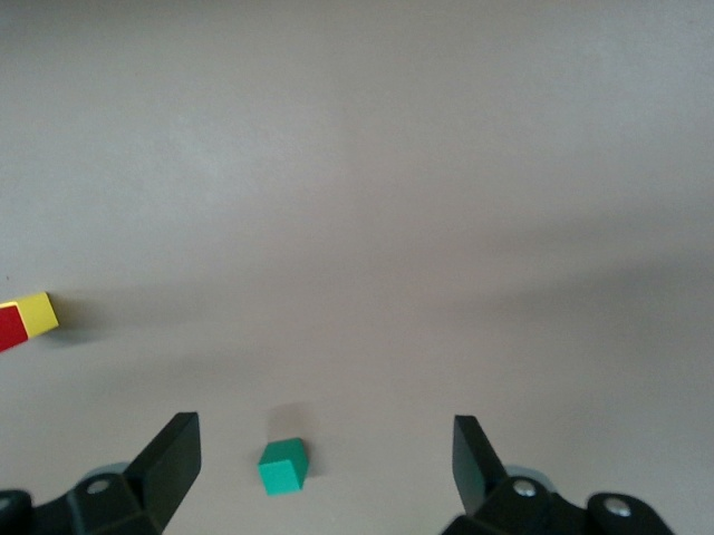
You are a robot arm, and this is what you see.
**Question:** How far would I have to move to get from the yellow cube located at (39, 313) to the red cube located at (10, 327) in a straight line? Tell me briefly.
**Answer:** 4.4 centimetres or so.

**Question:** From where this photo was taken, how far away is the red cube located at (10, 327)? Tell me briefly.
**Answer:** Depth: 52.5 centimetres.

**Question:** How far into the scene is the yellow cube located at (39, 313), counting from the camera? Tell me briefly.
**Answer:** Estimated at 56.7 centimetres.

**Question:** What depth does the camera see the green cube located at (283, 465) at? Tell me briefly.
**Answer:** About 55.8 centimetres from the camera.

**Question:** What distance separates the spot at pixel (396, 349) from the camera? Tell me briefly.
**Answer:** Approximately 56.0 centimetres.

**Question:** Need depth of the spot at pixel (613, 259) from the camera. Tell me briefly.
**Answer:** 51.4 centimetres from the camera.

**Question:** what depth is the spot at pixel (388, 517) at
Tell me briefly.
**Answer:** Close to 61.5 centimetres.

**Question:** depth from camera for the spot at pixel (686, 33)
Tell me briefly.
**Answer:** The camera is 45.8 centimetres from the spot at pixel (686, 33).

